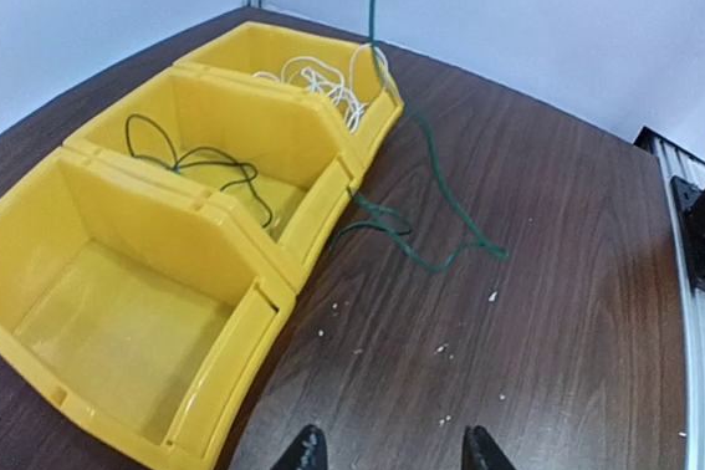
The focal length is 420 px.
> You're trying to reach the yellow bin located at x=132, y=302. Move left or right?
Left.
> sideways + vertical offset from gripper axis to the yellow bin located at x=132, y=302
16.8 centimetres left and 5.2 centimetres down.
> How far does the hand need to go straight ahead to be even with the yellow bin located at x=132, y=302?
12.6 centimetres.
